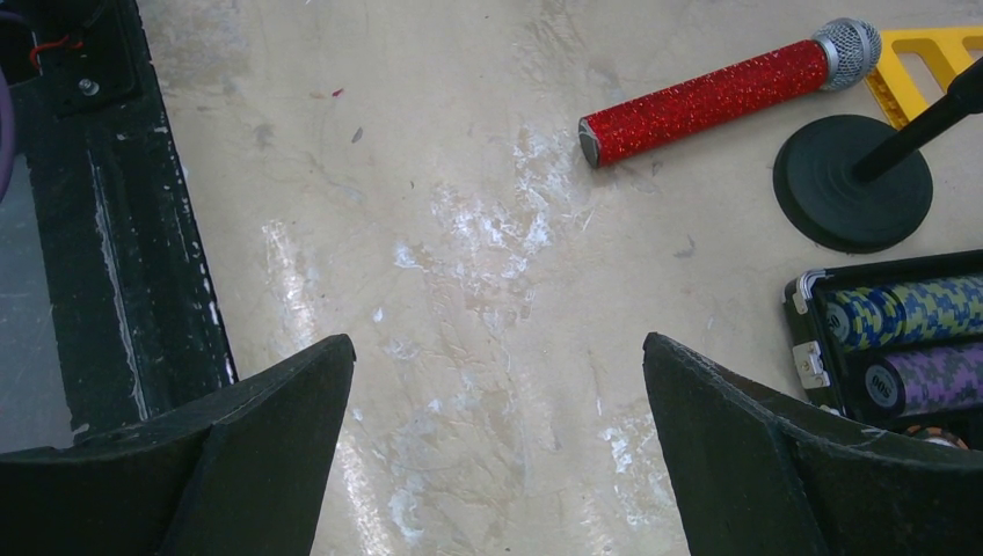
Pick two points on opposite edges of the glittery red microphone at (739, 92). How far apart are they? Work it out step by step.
Physical span ≈ 22.8 cm
Endpoints: (584, 153), (879, 38)
Span in the image = √((879 - 584)² + (153 - 38)²) = 317 px
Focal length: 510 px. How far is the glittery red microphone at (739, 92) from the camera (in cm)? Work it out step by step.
Distance from the camera = focal length · physical span / span in the image = 510 · 22.8 / 317 = 36.7 cm
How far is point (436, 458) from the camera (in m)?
0.337
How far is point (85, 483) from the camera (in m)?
0.054
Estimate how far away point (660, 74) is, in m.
0.411
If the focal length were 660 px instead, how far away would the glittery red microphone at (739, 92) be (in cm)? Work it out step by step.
Distance from the camera = focal length · physical span / span in the image = 660 · 22.8 / 317 = 47.5 cm
